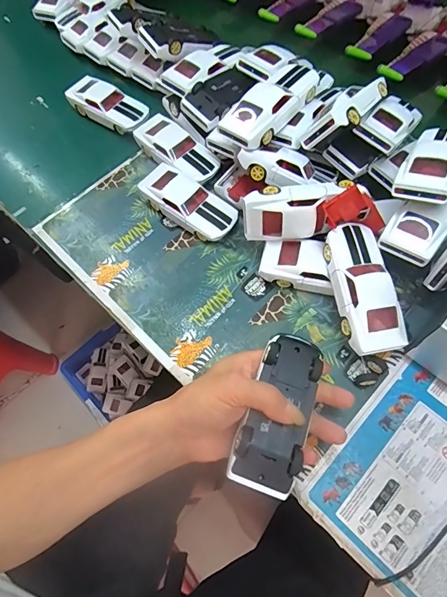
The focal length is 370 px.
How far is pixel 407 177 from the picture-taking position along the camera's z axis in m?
0.351

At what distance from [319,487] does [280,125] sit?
37.3cm

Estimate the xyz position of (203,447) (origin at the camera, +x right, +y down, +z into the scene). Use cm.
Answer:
(-1.7, 12.4, 30.5)

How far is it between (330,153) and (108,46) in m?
0.417

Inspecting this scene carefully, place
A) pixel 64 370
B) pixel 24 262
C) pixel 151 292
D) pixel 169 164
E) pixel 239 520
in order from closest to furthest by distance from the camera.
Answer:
pixel 151 292 → pixel 169 164 → pixel 239 520 → pixel 64 370 → pixel 24 262

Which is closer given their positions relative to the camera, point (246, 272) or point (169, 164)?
point (246, 272)

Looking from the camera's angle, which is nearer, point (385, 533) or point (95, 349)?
point (385, 533)

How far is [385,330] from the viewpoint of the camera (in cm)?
34.5

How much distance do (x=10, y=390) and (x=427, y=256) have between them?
121.3 centimetres

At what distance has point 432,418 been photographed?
347 millimetres

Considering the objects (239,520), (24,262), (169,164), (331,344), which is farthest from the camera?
(24,262)

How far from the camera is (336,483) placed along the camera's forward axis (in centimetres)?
32.6

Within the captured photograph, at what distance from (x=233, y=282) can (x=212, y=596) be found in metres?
0.398

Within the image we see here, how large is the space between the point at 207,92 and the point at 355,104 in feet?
0.607

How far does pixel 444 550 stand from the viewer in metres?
0.302

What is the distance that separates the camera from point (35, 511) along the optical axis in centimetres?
30.8

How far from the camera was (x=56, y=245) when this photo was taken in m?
0.462

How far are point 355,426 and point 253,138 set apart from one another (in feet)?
1.026

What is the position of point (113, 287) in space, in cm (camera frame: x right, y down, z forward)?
(-12.9, -1.3, 42.8)

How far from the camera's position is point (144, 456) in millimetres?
306

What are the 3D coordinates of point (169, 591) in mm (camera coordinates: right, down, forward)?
(-70, 377, 471)

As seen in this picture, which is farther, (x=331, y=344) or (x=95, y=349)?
(x=95, y=349)

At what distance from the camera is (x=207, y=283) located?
0.421 meters
